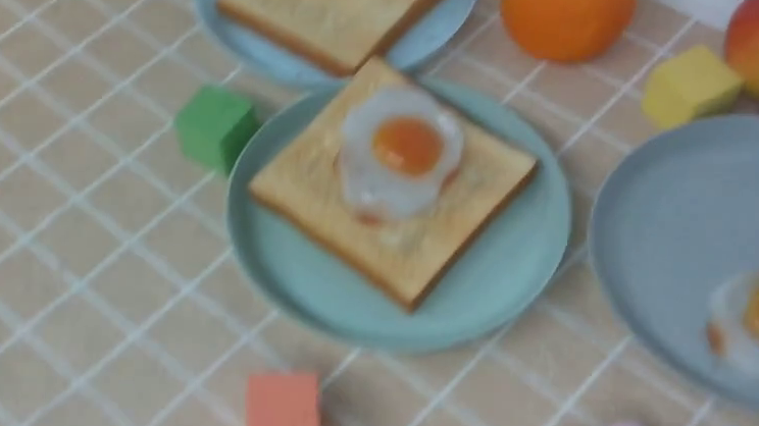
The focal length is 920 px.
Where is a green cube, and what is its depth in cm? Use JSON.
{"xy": [219, 115], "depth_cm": 53.4}
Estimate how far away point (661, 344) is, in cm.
46.6
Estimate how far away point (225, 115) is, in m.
0.53
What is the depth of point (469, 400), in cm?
46.4
